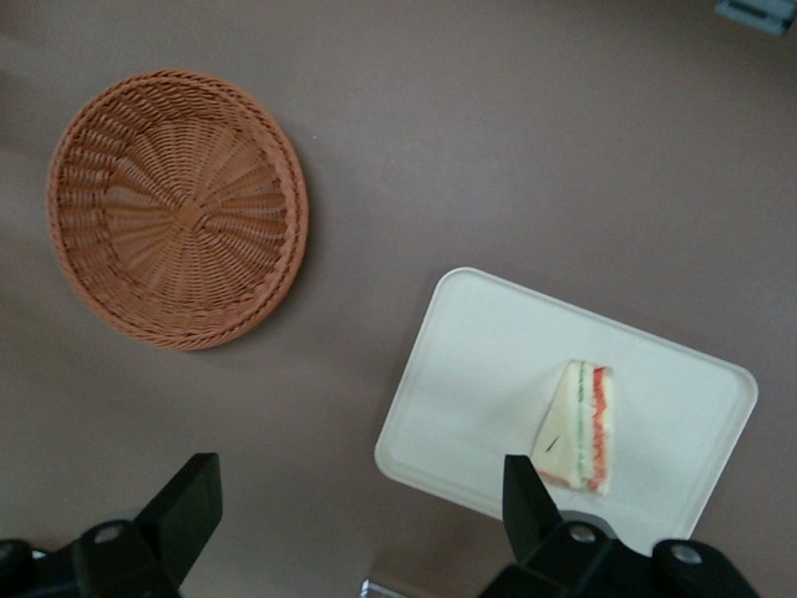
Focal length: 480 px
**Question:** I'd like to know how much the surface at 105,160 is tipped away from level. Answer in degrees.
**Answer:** 52

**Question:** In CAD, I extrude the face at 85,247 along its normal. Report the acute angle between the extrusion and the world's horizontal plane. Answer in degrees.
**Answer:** 35

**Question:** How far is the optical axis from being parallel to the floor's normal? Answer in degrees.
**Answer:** 7

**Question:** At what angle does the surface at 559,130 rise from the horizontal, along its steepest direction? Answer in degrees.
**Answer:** 0

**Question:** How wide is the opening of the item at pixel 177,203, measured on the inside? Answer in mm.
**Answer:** 273

